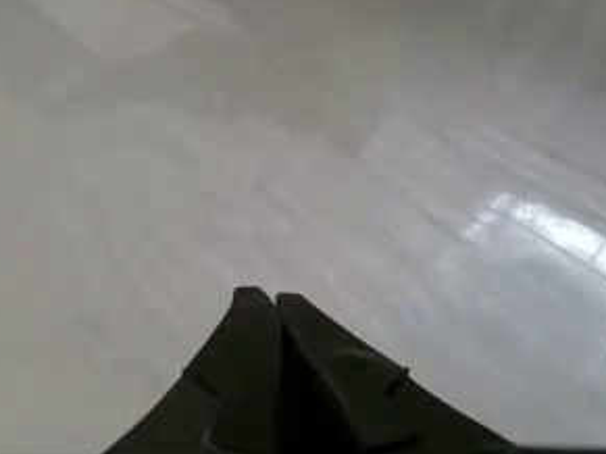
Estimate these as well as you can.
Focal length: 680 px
Measured from the camera, the surface at (438,296) is 210 mm away.
The surface at (42,113) appears at a camera distance of 282 mm.
From where the picture was taken, the surface at (263,248) is about 232 mm away.
The direct distance between the surface at (17,323) and the surface at (165,419) works out to 217 mm.
distance from the surface at (42,113) to the surface at (438,296) is roughly 184 mm
The range from the camera to the surface at (311,211) is 230 mm.
In camera coordinates, the surface at (17,323) has a depth of 256 mm.
The camera sees the surface at (375,76) at a depth of 236 mm.
